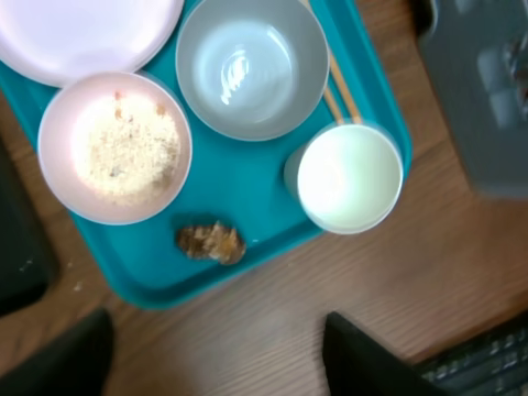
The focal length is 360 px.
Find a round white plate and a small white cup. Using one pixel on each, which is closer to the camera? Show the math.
Round white plate: pixel (59, 40), depth ≈ 30.6 cm
Small white cup: pixel (343, 171), depth ≈ 25.1 cm
Compare the depths: 25.1 < 30.6
Closer to the camera: small white cup
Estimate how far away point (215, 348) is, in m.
0.352
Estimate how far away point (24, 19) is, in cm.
30.2
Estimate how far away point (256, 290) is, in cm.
34.7
